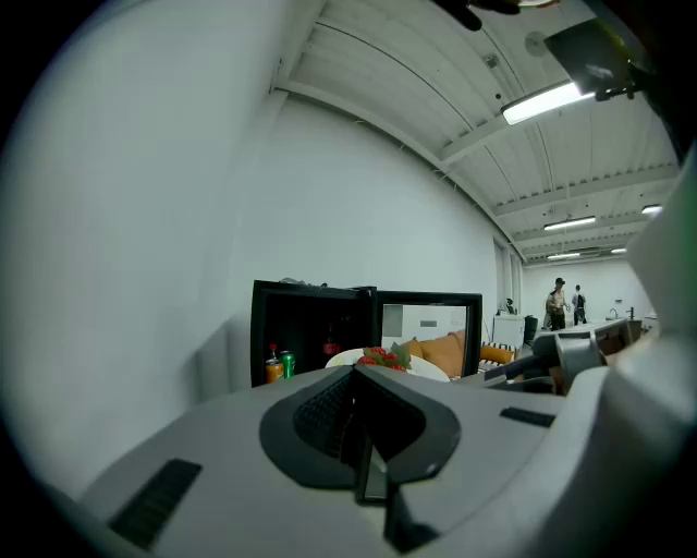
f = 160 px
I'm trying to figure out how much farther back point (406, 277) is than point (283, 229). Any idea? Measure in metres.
0.42 m
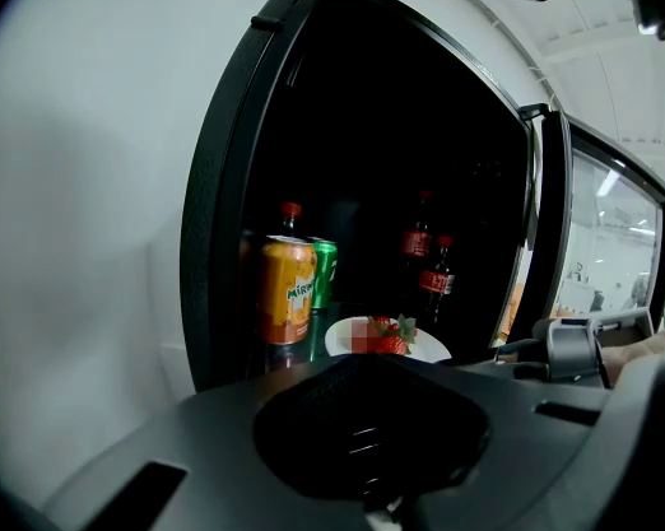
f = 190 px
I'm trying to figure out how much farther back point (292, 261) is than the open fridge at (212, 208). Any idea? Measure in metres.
0.09 m
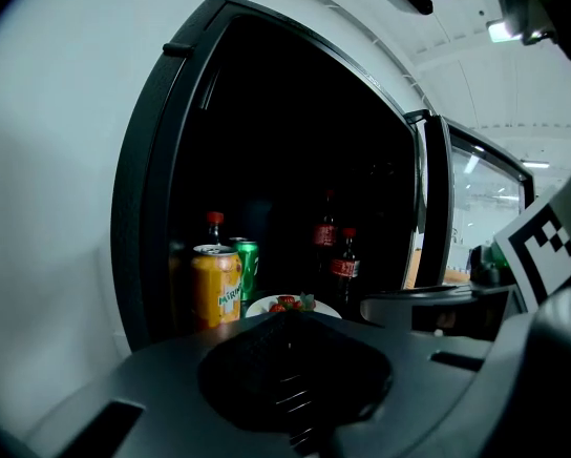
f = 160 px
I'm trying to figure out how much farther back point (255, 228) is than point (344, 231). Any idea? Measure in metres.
0.10 m
